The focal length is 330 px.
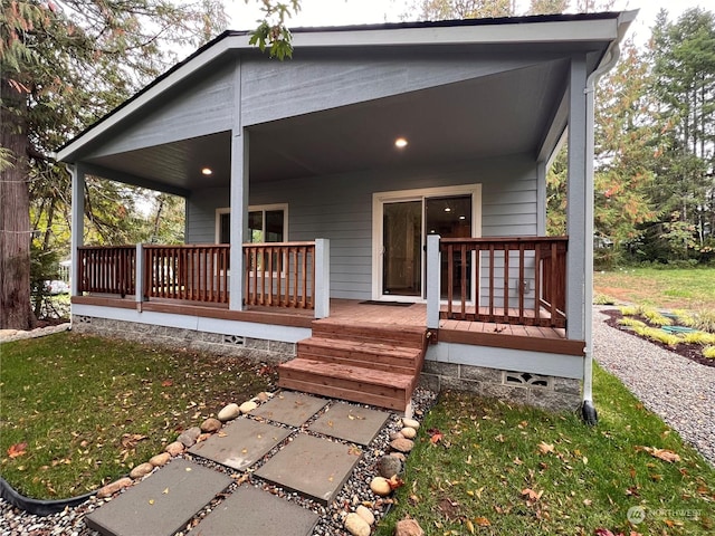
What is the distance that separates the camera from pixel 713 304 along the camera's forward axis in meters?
9.94

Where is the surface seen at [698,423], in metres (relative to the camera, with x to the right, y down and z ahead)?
(3.07, 1.40, 2.96)

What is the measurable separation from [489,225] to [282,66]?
3848 millimetres

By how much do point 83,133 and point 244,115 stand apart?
11.0ft

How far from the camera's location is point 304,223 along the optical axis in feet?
22.7

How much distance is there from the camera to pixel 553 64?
3.06 metres

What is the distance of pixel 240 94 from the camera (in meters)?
4.41

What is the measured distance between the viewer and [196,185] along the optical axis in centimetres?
771

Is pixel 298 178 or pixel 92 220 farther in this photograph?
pixel 92 220

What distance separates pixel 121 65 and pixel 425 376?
965 centimetres

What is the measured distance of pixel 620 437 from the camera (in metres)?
2.64

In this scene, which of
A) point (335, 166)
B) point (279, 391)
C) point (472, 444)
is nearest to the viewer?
point (472, 444)

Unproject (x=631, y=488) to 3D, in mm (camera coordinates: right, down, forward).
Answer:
(1708, 1374, 2049)

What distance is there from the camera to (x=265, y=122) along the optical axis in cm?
426

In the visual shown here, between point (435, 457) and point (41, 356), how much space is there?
5.63 meters

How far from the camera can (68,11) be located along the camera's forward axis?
6496 millimetres

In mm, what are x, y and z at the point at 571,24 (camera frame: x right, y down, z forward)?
(1855, -2117, 2854)

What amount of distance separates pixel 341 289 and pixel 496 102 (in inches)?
163

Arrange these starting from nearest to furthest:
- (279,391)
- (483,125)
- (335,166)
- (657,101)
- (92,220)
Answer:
1. (279,391)
2. (483,125)
3. (335,166)
4. (92,220)
5. (657,101)

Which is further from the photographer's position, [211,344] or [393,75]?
[211,344]

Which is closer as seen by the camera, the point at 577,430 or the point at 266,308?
the point at 577,430

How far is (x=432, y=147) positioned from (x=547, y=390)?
3.66 metres

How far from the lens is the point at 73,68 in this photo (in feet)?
22.8
